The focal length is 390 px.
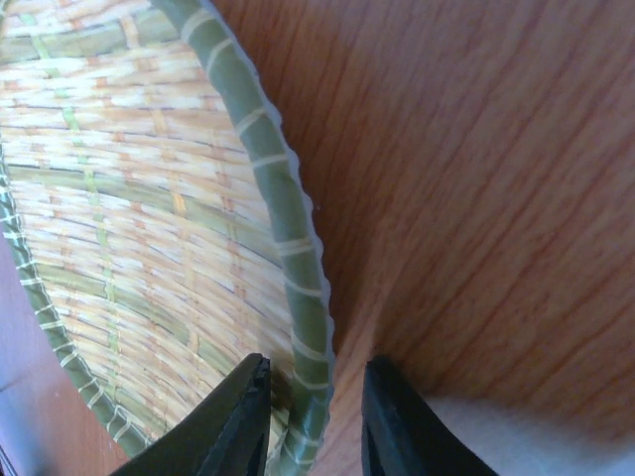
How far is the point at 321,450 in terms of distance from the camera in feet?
0.387

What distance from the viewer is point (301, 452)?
84mm

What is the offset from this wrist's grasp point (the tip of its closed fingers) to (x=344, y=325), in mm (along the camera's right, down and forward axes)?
(5, -10, 2)

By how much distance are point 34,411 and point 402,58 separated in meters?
0.453

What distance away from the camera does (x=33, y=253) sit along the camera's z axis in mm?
173

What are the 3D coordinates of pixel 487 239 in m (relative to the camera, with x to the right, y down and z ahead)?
(0.031, 0.001, 0.071)

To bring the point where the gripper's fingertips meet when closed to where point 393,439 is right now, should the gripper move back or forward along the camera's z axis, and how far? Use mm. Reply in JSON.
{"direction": "back", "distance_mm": 36}

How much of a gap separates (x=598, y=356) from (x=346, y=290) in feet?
0.166

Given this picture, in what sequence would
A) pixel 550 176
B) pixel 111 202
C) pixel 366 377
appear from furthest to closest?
pixel 111 202
pixel 366 377
pixel 550 176

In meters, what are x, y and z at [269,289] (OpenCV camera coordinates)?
(-0.011, 0.012, 0.091)

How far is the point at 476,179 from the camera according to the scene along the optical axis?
0.227ft

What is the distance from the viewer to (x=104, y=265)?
0.151 m

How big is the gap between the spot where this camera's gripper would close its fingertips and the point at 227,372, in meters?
0.034

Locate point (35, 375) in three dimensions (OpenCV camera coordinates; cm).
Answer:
(-23.5, 11.6, 32.0)

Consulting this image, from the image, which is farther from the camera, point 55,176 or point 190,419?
point 55,176

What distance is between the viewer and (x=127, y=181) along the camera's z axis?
0.410ft

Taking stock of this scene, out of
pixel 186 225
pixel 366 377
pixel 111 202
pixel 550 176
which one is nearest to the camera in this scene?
pixel 550 176

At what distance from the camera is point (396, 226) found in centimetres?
8.1

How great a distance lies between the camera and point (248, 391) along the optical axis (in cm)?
7.3

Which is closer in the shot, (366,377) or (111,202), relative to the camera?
(366,377)

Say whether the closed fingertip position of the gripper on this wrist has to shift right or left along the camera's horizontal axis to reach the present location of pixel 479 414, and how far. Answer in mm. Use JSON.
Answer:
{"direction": "right", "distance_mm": 33}

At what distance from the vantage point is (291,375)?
9.0cm

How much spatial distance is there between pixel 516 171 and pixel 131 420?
17.0 cm

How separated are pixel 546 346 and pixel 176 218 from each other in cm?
9.7

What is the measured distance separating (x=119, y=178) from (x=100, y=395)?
103mm

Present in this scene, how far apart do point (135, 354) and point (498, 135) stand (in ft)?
0.492

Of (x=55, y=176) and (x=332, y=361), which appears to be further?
(x=55, y=176)
